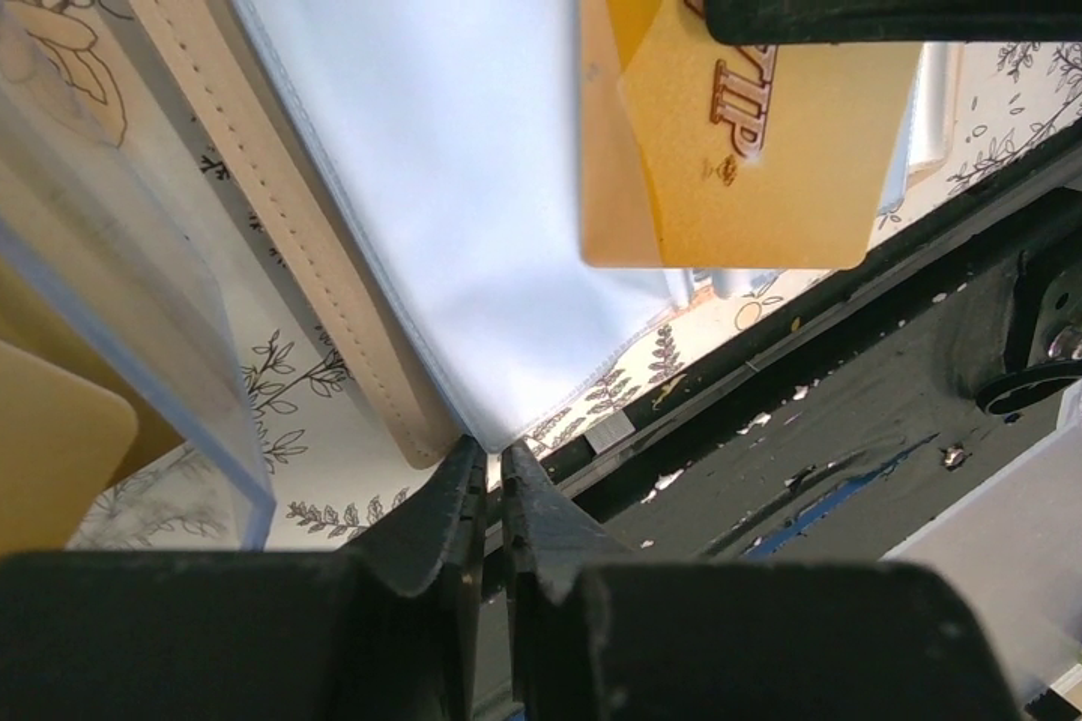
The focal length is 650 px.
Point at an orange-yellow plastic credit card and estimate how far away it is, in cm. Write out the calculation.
Pixel: (761, 120)
Endpoints: (584, 133), (896, 135)
Size in the image = √((896 - 584)² + (135 - 133)²) = 312 px
True size ≈ 5.5 cm
Depth = focal length · true size / size in the image = 650 · 5.5 / 312 = 11.5 cm
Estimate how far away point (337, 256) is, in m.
0.115
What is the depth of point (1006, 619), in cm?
39.0
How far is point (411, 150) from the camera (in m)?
0.108
